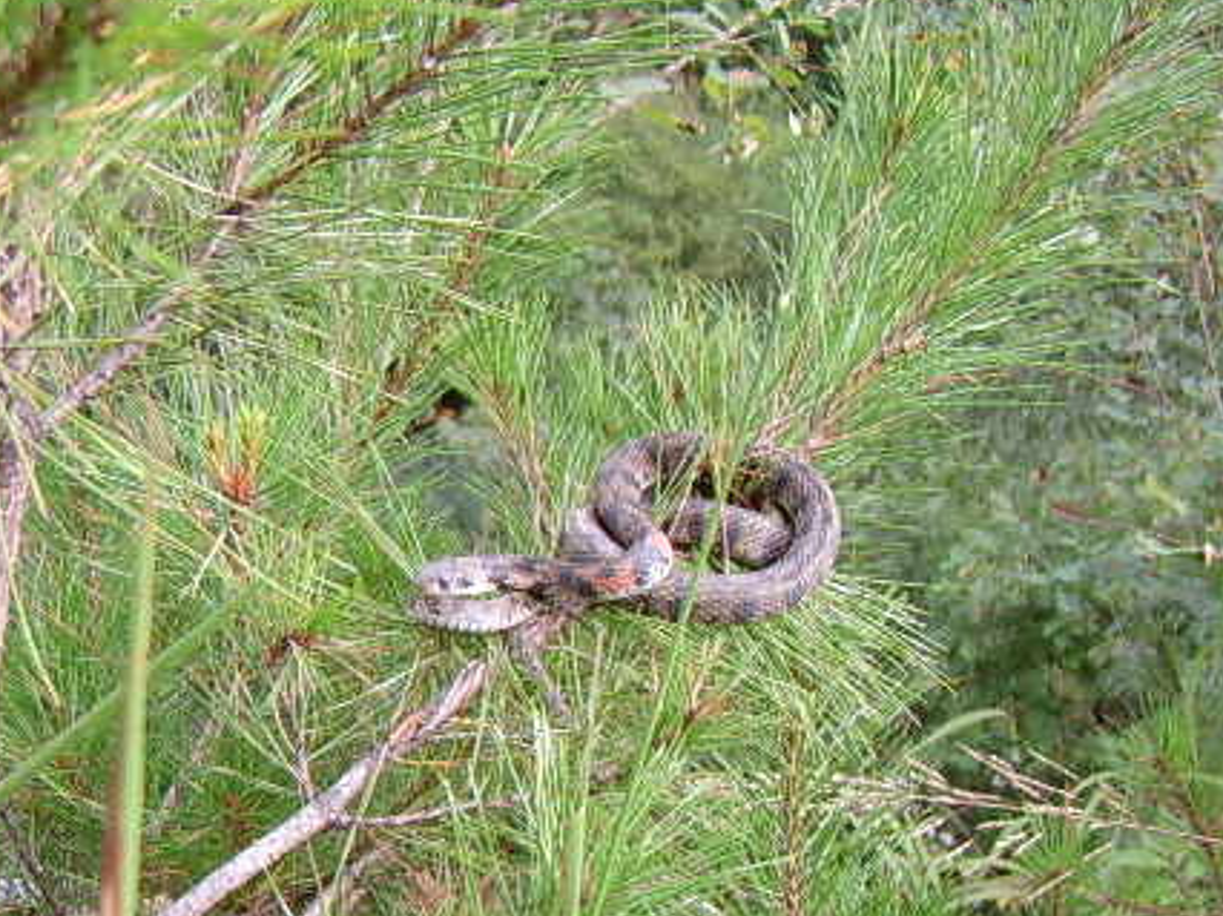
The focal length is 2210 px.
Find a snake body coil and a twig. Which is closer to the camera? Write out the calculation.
Snake body coil: at (641, 549), depth ≈ 92.2 cm
Twig: at (300, 165), depth ≈ 71.5 cm
Depths: 71.5 < 92.2
Answer: twig
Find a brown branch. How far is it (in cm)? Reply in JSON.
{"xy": [228, 885], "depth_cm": 79.9}
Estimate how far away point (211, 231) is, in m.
0.730
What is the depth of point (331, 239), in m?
0.760
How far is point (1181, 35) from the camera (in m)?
0.958
